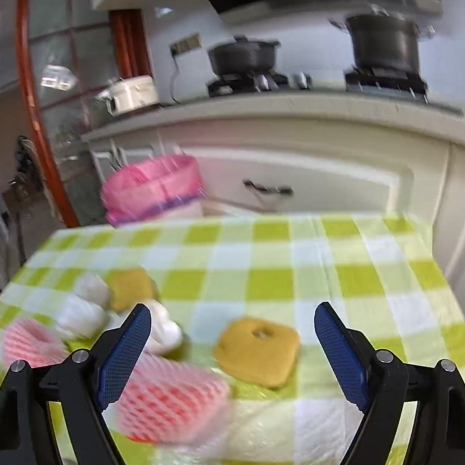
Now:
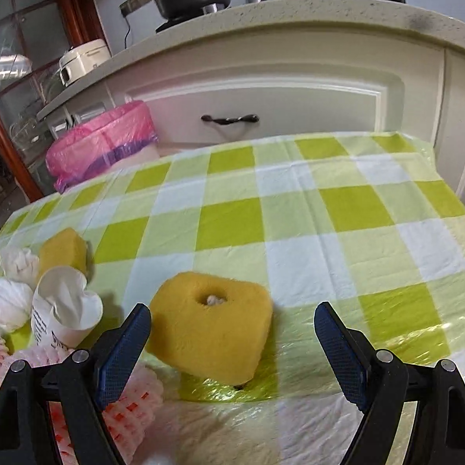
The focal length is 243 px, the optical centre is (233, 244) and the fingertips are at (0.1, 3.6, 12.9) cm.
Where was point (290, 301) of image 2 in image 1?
[310, 341]
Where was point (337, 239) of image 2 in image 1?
[343, 302]
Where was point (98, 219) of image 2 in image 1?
[160, 262]
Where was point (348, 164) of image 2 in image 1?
[359, 245]
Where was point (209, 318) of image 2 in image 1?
[259, 345]
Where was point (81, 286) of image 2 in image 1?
[164, 316]
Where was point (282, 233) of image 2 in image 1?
[306, 293]
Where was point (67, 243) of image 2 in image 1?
[141, 280]
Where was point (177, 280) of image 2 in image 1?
[241, 320]
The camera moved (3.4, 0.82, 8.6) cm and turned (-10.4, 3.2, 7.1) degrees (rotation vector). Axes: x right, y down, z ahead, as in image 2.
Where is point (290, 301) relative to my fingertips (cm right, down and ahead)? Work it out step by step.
Match in image 1: (310, 341)
Lens distortion: too large to triangulate
Depth ≈ 14.8 cm
Right of the camera ≈ 3.6 cm
Down from the camera ≈ 3.6 cm
From the fingertips = (right, down, depth) − fingertips = (3.6, 3.6, 14.8) − (0.1, 3.6, 12.9) = (3.5, 0.0, 1.9) cm
Between the fingers? no
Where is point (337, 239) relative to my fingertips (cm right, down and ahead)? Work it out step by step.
Match in image 1: (343, 302)
Lens distortion: too large to triangulate
Depth ≈ 17.3 cm
Right of the camera ≈ 7.9 cm
Down from the camera ≈ -0.4 cm
From the fingertips = (right, down, depth) − fingertips = (7.9, -0.4, 17.3) − (0.1, 3.6, 12.9) = (7.8, -4.0, 4.4) cm
Between the fingers? no
